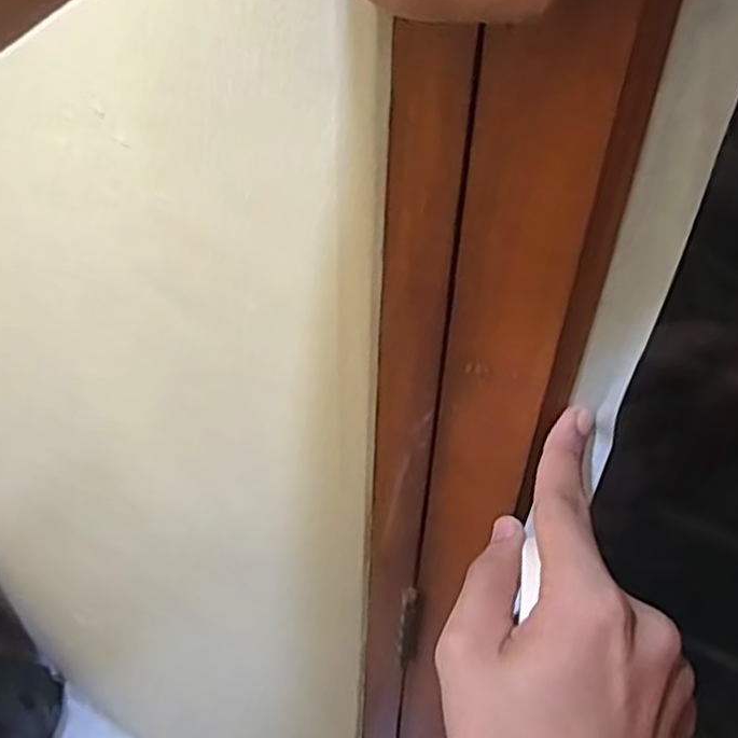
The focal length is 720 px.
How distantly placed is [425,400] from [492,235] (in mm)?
102

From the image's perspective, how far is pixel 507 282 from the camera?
295mm

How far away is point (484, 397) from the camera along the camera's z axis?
13.33 inches

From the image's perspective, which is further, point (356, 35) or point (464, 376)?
point (464, 376)

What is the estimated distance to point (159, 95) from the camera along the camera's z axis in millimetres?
332

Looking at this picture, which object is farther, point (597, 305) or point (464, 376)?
point (464, 376)

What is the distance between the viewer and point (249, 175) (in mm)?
329

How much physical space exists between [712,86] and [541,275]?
3.35 inches

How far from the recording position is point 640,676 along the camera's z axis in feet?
0.826

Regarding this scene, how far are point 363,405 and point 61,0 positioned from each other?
23.3 cm

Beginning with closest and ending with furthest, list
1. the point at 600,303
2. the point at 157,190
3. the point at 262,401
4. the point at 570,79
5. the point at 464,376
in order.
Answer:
the point at 570,79, the point at 600,303, the point at 464,376, the point at 157,190, the point at 262,401

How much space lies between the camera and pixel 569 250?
10.65 inches

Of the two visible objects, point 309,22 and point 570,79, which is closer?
point 570,79

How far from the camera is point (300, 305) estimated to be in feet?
1.195

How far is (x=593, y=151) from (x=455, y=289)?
8.5 centimetres

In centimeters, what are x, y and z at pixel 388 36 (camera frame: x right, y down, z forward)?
(0.7, -11.7, 25.7)

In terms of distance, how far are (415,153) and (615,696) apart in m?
0.208

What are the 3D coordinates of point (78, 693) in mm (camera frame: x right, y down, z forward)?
(-534, 595, 1297)

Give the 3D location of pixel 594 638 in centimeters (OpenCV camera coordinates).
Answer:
(7.8, 9.3, 25.1)

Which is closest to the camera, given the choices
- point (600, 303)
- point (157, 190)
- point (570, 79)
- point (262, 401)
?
point (570, 79)

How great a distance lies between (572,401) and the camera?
32.5 centimetres

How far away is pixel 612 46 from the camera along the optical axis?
22.5 cm

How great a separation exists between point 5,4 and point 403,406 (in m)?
0.241
